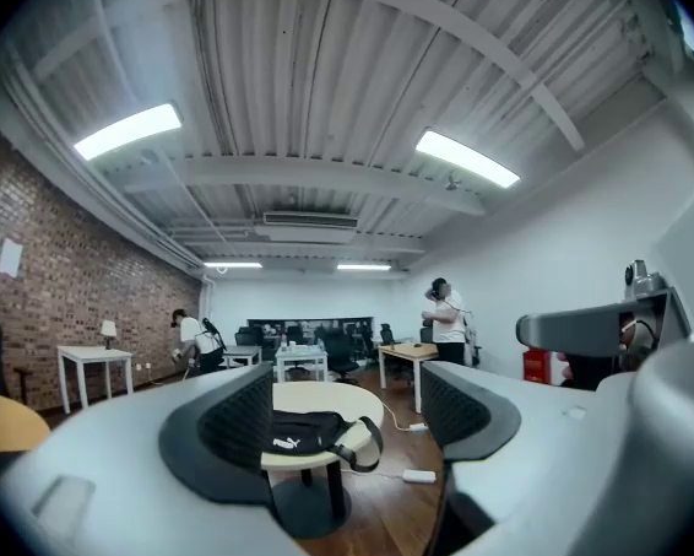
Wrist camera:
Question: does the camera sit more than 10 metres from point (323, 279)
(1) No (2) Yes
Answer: 1

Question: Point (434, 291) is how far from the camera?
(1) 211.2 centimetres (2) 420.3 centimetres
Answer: 1

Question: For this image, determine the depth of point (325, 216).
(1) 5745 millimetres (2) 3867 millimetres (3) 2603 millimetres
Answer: 3

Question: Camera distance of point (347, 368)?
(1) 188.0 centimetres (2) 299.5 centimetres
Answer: 2

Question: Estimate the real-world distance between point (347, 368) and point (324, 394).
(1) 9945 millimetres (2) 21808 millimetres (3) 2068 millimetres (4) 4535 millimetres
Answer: 3

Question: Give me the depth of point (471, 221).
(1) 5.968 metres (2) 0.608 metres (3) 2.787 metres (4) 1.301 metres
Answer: 3

